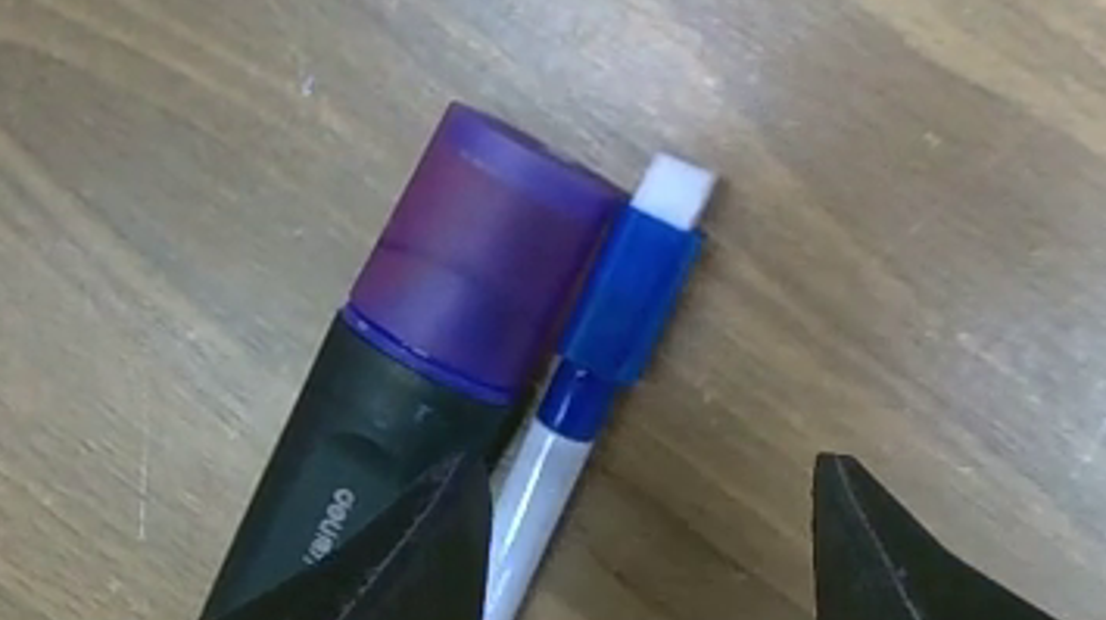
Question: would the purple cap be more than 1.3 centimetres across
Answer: yes

